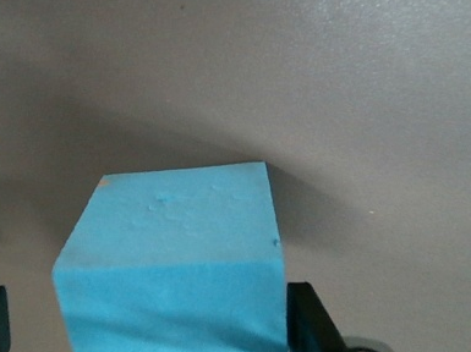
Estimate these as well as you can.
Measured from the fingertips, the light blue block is 45 millimeters away.
